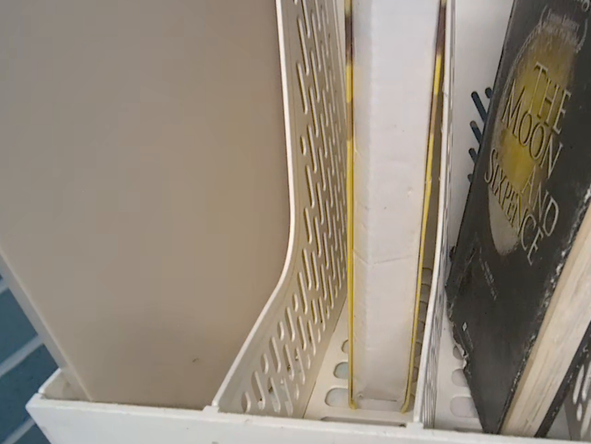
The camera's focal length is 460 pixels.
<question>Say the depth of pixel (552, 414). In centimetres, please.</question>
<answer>The range from the camera to pixel (552, 414) is 20.6 cm.</answer>
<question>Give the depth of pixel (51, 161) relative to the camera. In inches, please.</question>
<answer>Looking through the camera, pixel (51, 161) is about 7.7 in away.</answer>
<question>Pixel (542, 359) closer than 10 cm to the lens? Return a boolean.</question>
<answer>False</answer>
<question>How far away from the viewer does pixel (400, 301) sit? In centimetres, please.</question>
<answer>Pixel (400, 301) lies at roughly 22.3 cm from the camera.</answer>
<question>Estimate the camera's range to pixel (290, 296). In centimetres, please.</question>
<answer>Pixel (290, 296) is at a depth of 26.2 cm.</answer>
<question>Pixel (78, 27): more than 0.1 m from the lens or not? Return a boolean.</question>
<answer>True</answer>
